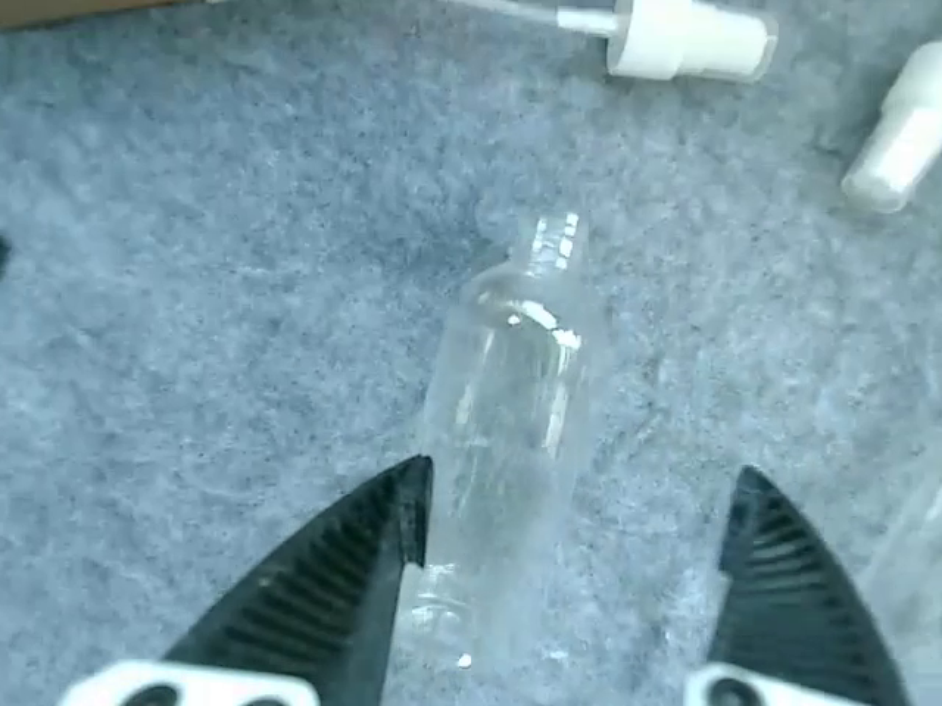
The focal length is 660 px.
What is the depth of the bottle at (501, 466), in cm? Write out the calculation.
True size ≈ 12.3 cm
Edge pixels: (479, 670), (527, 234)
Size in pixels = √((527 − 479)² + (670 − 234)²) = 439 px
Depth = focal length × true size ÷ size in pixels = 660 × 12.3 ÷ 439 = 18.5 cm
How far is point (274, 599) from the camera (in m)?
0.088
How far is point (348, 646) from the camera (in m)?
0.085
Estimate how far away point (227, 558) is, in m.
0.183
